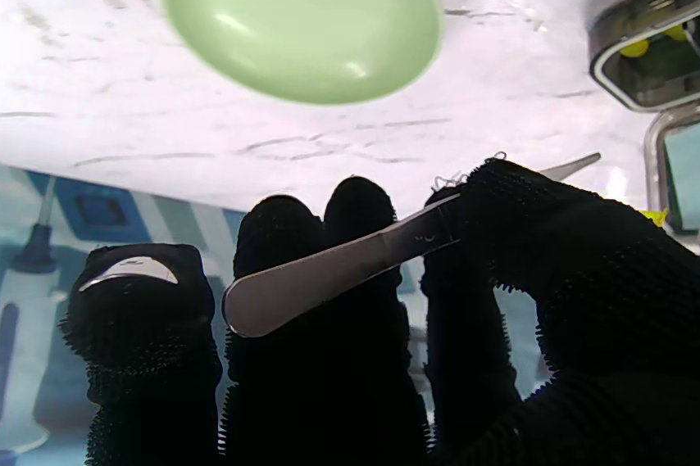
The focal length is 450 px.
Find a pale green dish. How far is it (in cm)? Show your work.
Location: (314, 26)
Endpoints: (177, 29), (442, 29)
Size in pixels = 442 − 177 = 265 px
Physical size ≈ 9.9 cm
Distance from the camera = focal length × physical size / size in pixels = 450 × 9.9 / 265 = 16.8 cm
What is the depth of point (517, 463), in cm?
5.0
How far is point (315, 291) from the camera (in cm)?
9.6
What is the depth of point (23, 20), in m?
0.195
